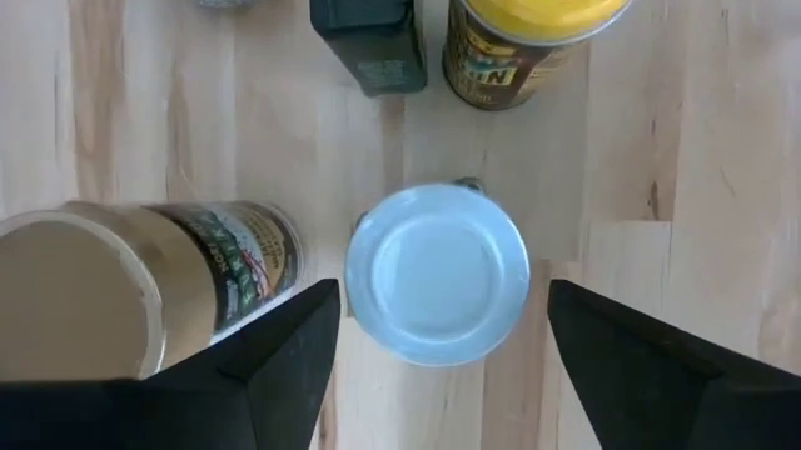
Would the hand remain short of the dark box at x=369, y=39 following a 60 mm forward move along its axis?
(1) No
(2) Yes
1
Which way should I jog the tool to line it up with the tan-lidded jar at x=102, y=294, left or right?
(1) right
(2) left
2
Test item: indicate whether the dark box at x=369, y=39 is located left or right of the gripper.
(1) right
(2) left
2
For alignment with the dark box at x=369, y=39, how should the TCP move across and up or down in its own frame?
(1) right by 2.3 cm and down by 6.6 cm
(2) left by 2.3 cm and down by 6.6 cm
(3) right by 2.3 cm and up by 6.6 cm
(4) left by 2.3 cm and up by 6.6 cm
4
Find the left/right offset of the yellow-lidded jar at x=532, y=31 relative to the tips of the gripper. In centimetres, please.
Right by 1.9 cm.
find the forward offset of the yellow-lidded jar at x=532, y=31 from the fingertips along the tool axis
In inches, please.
0.4 in.
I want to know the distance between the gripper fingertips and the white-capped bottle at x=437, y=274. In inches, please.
0.7 in.
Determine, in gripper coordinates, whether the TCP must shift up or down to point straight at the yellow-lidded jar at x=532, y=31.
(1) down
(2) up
2
